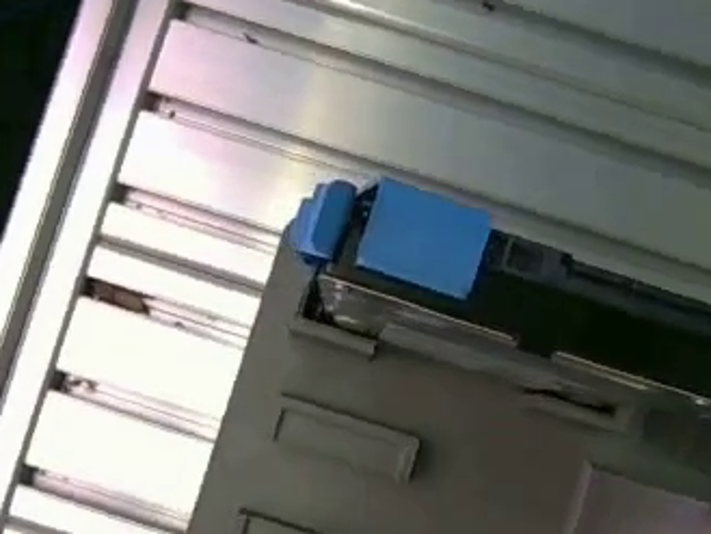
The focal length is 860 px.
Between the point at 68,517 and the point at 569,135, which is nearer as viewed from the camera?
the point at 68,517

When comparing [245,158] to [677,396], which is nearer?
[677,396]

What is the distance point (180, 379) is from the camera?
0.34 metres

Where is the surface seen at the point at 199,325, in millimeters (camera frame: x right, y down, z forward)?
(-63, 24, 348)

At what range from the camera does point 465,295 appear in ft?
0.61

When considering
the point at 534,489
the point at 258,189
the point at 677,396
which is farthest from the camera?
the point at 258,189

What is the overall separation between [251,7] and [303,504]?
20.3 centimetres

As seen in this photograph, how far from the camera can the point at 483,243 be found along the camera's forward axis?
189mm

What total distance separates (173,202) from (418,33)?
0.400ft

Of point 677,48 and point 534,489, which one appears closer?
point 534,489

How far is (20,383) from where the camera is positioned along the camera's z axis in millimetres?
339

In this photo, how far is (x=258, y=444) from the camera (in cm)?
32.9

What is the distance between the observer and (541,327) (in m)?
0.19

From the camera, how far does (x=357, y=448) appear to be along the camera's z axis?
322 mm

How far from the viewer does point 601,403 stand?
0.29 m

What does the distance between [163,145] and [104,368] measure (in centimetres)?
9.3

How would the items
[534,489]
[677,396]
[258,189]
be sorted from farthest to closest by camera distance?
[258,189] > [534,489] > [677,396]

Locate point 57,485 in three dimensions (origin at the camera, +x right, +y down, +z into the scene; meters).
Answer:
(-0.121, 0.088, 0.339)

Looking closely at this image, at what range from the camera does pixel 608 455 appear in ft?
1.09

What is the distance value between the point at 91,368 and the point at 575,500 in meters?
0.20

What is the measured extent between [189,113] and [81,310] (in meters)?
0.09

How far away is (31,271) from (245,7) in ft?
0.46

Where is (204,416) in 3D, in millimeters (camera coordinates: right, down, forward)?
(-61, 60, 341)
